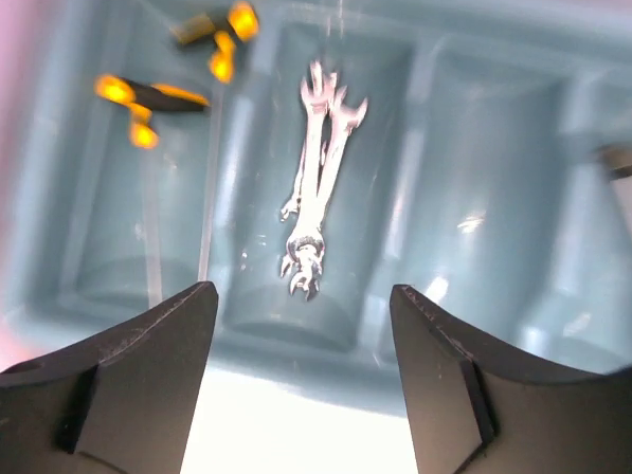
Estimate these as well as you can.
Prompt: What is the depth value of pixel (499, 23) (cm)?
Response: 28.4 cm or so.

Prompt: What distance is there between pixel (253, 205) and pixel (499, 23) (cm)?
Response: About 21.9 cm, straight-line.

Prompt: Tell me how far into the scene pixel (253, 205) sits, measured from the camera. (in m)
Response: I'd say 0.330 m.

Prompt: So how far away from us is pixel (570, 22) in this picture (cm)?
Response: That's 27.2 cm.

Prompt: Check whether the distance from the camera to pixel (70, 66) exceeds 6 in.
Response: Yes.

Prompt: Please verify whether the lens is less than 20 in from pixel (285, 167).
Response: Yes.

